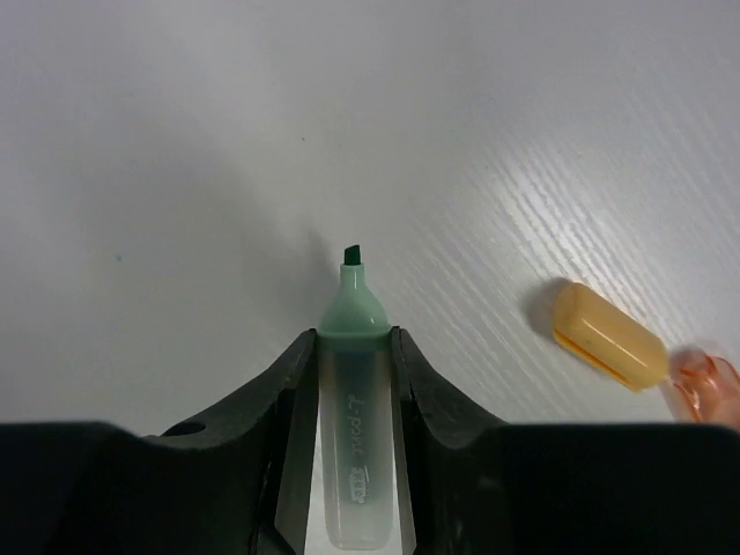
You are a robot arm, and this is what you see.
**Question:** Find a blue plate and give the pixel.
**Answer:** I can't answer that: there isn't a blue plate in the photo.

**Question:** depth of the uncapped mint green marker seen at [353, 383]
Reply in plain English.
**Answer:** Around 13.6 centimeters.

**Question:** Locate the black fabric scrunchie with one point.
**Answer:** I can't spot any black fabric scrunchie.

